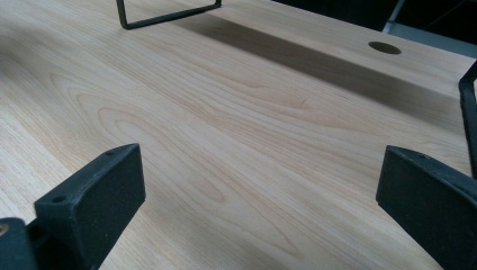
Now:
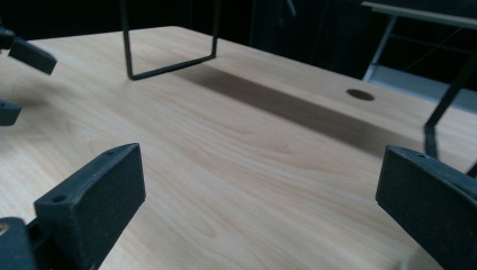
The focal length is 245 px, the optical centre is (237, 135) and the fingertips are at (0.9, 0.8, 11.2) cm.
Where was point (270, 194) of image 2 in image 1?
[287, 154]
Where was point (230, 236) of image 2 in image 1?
[242, 202]
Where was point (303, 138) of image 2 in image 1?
[322, 95]
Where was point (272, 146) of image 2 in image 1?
[288, 103]
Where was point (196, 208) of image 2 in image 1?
[201, 170]
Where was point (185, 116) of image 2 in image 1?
[186, 70]
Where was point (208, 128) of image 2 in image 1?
[214, 84]
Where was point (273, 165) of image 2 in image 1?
[290, 124]
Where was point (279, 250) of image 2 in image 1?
[300, 217]
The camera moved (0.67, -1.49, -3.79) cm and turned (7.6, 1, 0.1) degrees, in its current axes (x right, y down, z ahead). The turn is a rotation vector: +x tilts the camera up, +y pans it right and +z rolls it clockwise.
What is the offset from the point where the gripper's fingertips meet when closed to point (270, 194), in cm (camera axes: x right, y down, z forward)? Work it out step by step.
Match in image 1: (287, 154)
Lens distortion: small
With the camera's turn undone = (287, 154) rotated by (-7.6, -1, -0.1) degrees = (284, 187)
Disparity in x = 284 − 270 = 14 px
Pixels from centre = 284 − 237 = 47 px
Depth = (focal length × move right − pixels from centre × move ahead) ÷ disparity = (245 × 0.67 − 47 × (-3.79)) ÷ 14 = (164.15 − (-178.13)) ÷ 14 = 342.28 ÷ 14 = 24.4 cm
Right of the camera = (x − centre x) × depth ÷ focal length = (270 − 237) × 24.4 ÷ 245 = 3.3 cm
Down from the camera = (y − centre y) × depth ÷ focal length = (194 − 135) × 24.4 ÷ 245 = 5.9 cm
From the fingertips = (right, down, depth) − fingertips = (3.3, 5.9, 24.4) − (0.9, 0.8, 11.2) = (2.4, 5.1, 13.2) cm
Between the fingers? no
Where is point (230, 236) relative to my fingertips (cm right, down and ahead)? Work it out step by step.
Match in image 1: (242, 202)
Lens distortion: small
With the camera's turn undone = (242, 202) rotated by (-7.6, -1, -0.1) degrees = (238, 238)
Disparity in x = 238 − 230 = 8 px, too small to triangulate
Depth ≈ 20.4 cm
Right of the camera = (x − centre x) × depth ÷ focal length = (230 − 237) × 20.4 ÷ 245 = -0.6 cm
Down from the camera = (y − centre y) × depth ÷ focal length = (236 − 135) × 20.4 ÷ 245 = 8.4 cm
From the fingertips = (right, down, depth) − fingertips = (-0.6, 8.4, 20.4) − (0.9, 0.8, 11.2) = (-1.5, 7.6, 9.2) cm
Between the fingers? no
